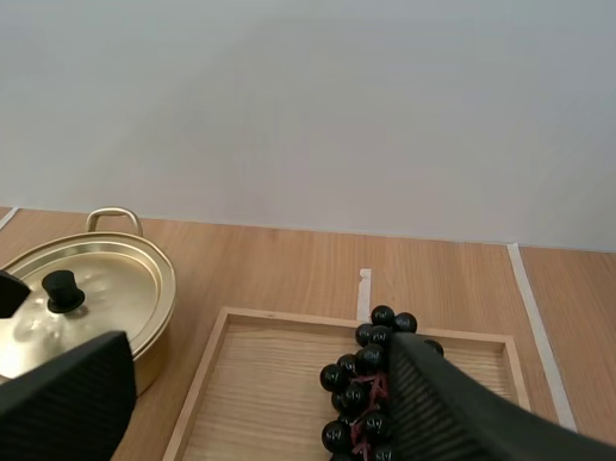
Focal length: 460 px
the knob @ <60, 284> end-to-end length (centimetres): 3.3
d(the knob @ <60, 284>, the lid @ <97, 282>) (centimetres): 3.6
